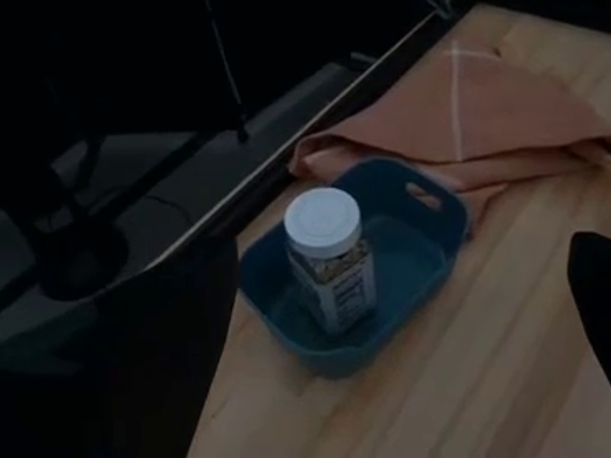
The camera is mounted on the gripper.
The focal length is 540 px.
Operator: Looking at the lid at 320,221, how wide is it in cm? No need to be exact. Reply in plain English.
Robot: A grasp on the lid at 320,221 requires a jaw opening of about 4 centimeters.
Operator: Judging from the image, how far is the blue tray at 412,229 from the lid at 320,221 in cm? No need to be exact. Reply in plain English.
Robot: Measured point to point, the blue tray at 412,229 and the lid at 320,221 are 13 centimeters apart.
